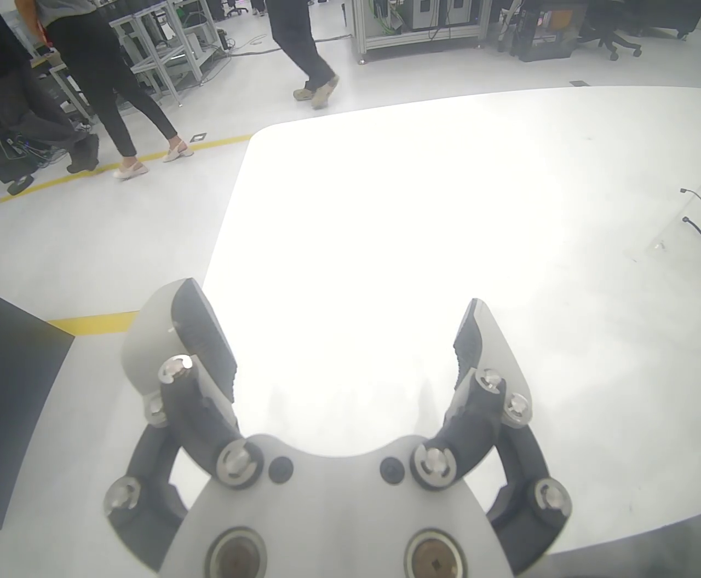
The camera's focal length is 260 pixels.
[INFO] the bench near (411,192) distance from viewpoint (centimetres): 32.5
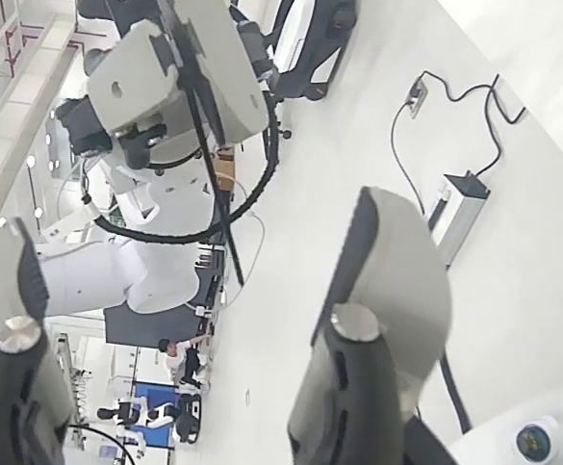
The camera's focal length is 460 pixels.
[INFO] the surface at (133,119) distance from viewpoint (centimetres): 13.9
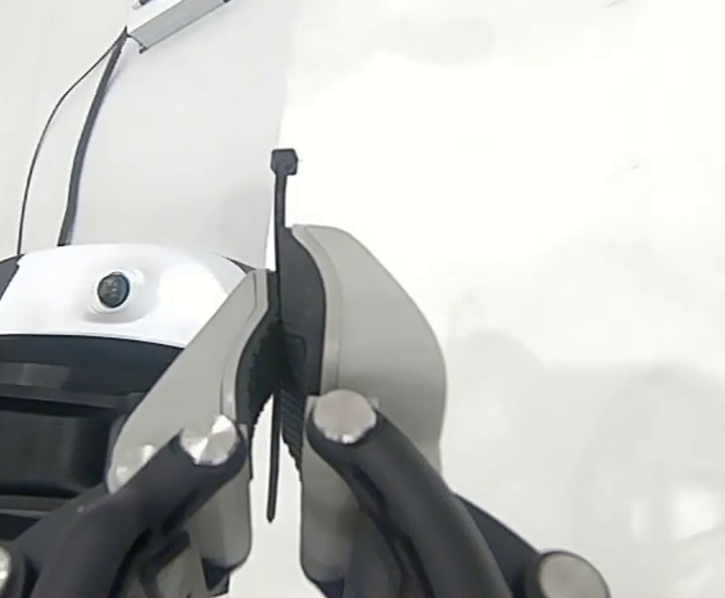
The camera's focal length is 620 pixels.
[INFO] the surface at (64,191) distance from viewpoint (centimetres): 135.0
